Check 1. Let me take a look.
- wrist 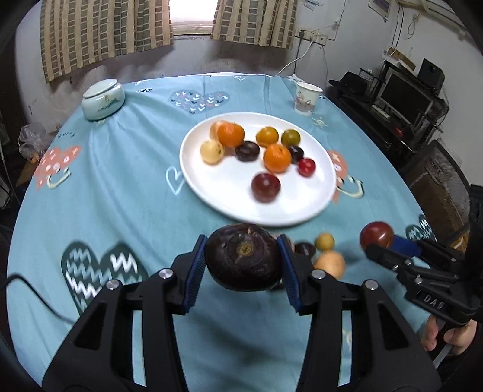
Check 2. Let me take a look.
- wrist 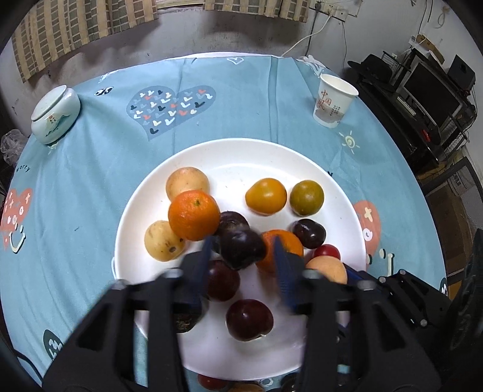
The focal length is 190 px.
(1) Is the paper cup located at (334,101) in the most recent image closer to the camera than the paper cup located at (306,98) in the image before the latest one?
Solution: Yes.
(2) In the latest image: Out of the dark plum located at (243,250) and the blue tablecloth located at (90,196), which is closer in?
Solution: The dark plum.
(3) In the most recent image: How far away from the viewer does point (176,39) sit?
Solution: About 62.9 centimetres.
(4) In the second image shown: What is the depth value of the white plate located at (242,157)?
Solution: About 22.1 centimetres.
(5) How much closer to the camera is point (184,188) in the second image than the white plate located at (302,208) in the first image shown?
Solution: 8.7 centimetres.
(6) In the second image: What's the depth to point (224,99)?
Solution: About 30.1 centimetres.
